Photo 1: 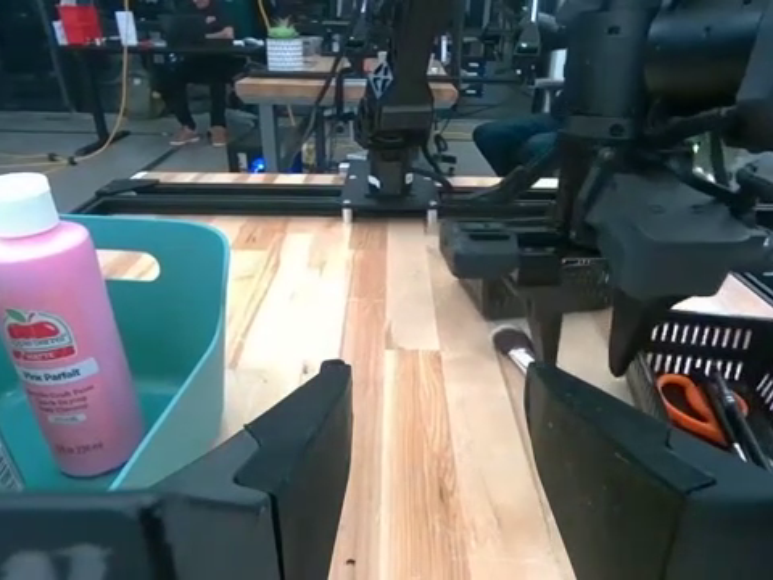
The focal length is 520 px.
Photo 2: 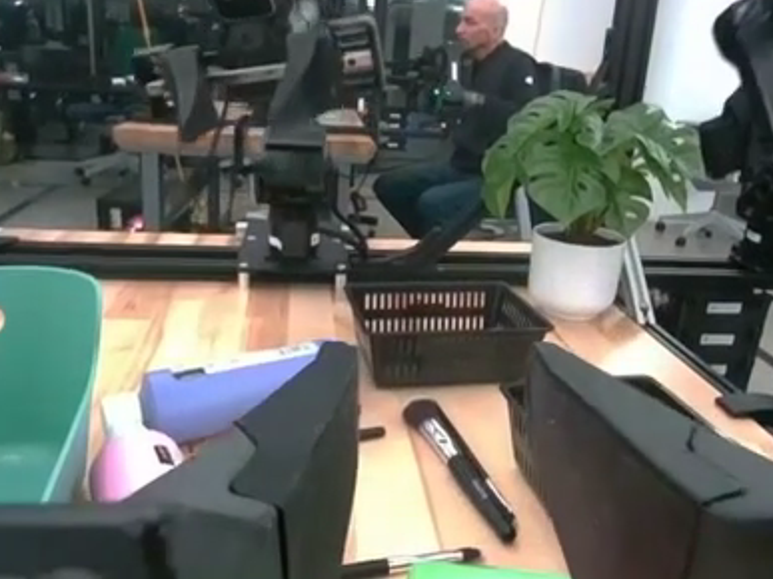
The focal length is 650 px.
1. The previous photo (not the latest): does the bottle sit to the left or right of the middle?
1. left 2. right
1.
